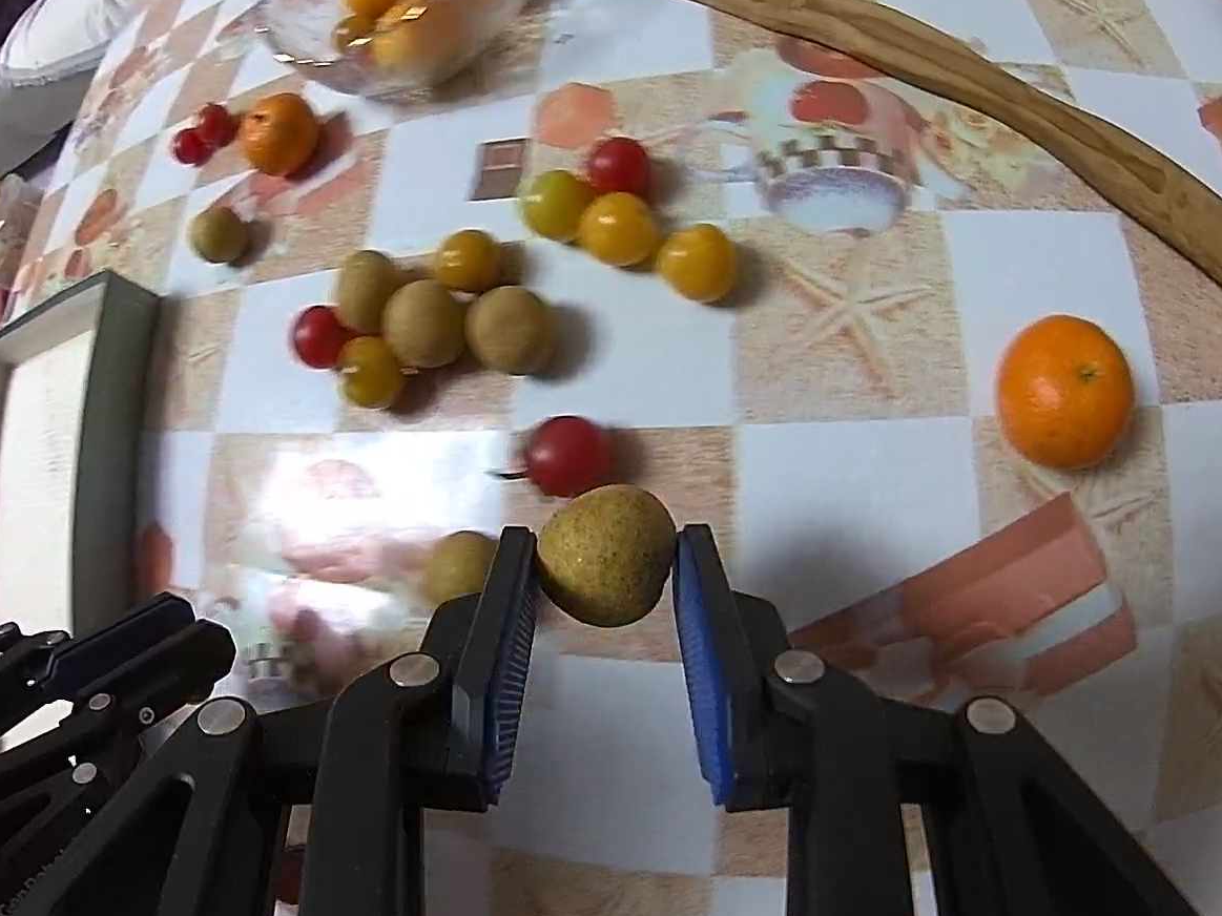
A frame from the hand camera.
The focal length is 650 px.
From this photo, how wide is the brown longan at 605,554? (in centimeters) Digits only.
2.4
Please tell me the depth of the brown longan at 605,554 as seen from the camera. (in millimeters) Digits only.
106
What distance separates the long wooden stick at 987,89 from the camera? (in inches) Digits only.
6.5
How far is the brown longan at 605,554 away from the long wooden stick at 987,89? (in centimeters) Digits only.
18.5
